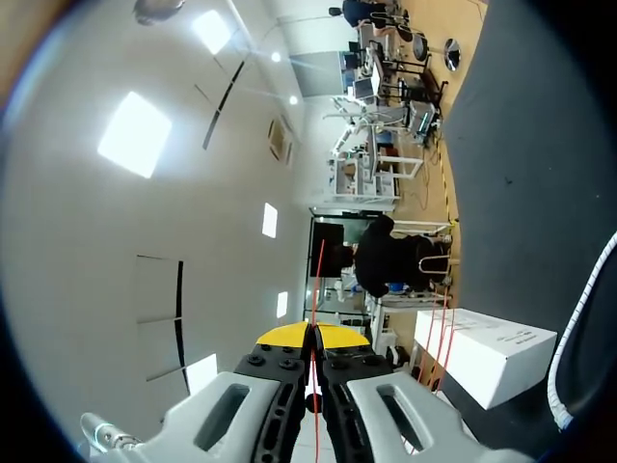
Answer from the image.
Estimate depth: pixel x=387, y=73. 3.24 metres
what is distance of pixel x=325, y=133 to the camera 4.84 metres
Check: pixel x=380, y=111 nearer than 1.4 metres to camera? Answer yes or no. no
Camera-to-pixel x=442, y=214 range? 1.92 metres
